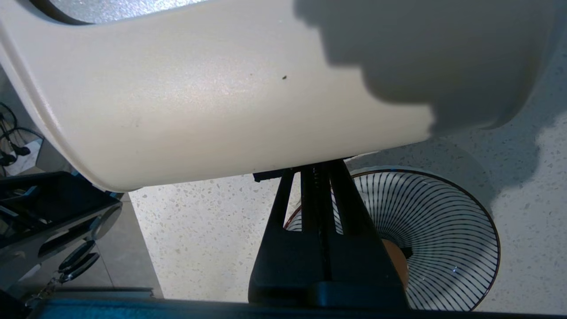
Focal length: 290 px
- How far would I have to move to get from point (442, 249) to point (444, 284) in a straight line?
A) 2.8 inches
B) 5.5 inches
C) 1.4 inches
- C) 1.4 inches
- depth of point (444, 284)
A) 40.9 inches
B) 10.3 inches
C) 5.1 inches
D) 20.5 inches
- B) 10.3 inches
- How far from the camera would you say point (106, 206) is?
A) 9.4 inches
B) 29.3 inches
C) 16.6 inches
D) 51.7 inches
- B) 29.3 inches
